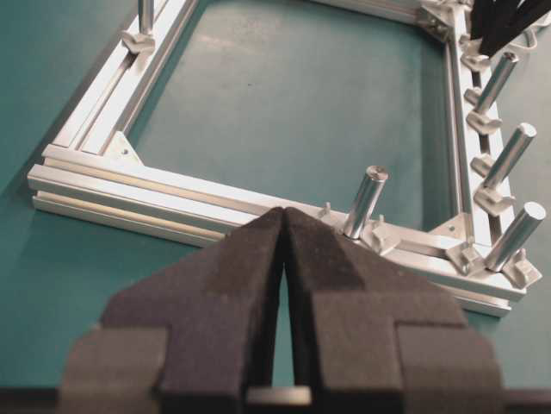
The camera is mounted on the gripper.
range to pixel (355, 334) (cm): 7.3
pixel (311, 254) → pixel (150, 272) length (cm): 24.0
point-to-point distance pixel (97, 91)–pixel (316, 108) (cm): 17.5
